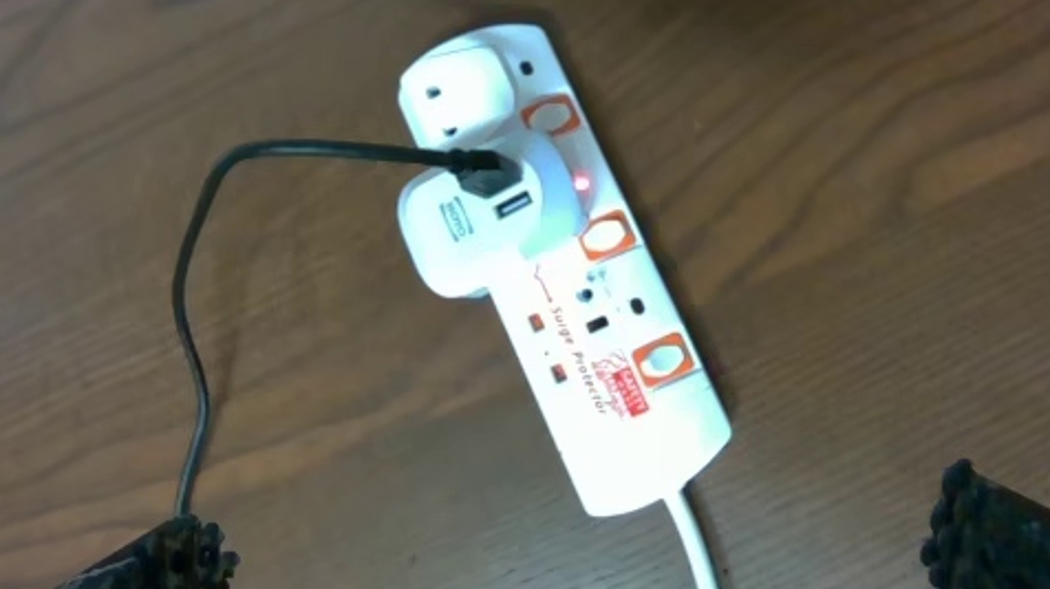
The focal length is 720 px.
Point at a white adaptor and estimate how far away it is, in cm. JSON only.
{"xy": [541, 248], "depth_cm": 26.2}
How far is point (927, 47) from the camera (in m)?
0.286
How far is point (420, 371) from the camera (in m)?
0.325
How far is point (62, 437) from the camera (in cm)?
36.7
